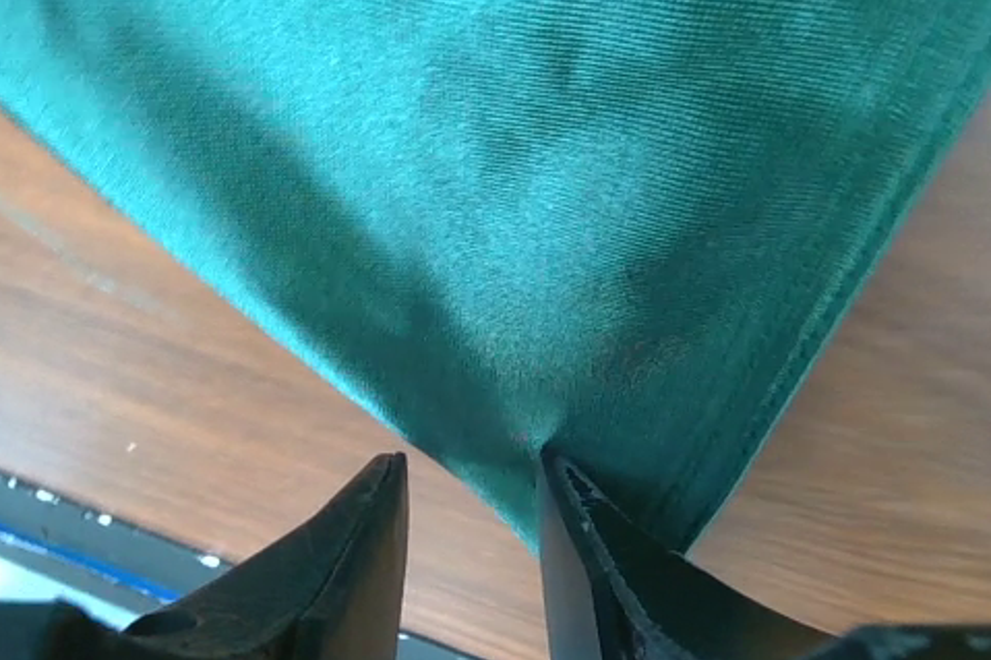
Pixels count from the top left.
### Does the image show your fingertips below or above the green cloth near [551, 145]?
Below

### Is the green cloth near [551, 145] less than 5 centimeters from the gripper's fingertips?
No

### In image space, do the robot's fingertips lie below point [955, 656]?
No

